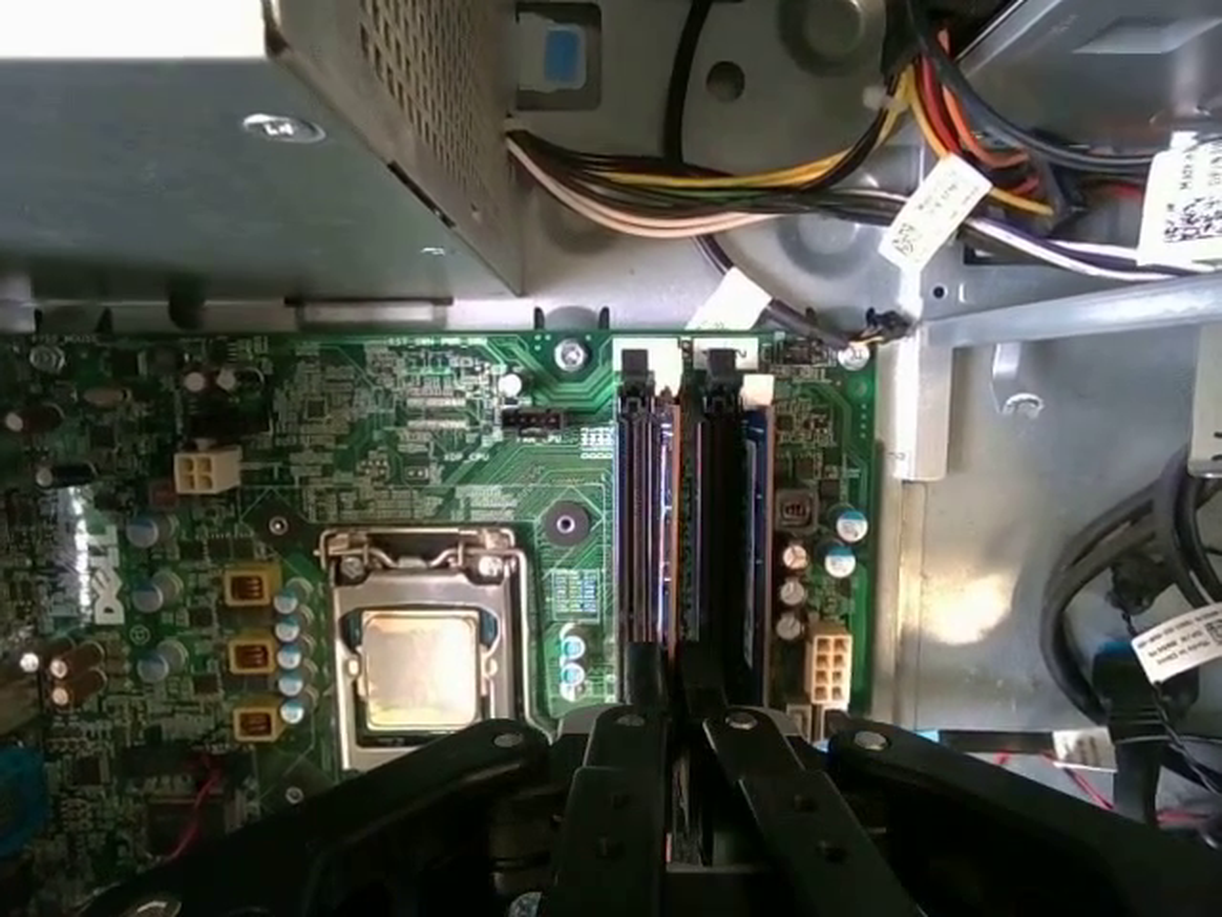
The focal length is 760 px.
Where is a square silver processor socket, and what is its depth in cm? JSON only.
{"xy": [422, 673], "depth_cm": 19.7}
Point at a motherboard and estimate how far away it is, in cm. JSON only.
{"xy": [298, 554], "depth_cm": 19.7}
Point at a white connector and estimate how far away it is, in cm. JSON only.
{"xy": [205, 472], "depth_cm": 18.4}
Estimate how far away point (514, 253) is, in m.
0.180
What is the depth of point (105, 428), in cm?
19.2
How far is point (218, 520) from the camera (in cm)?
19.5
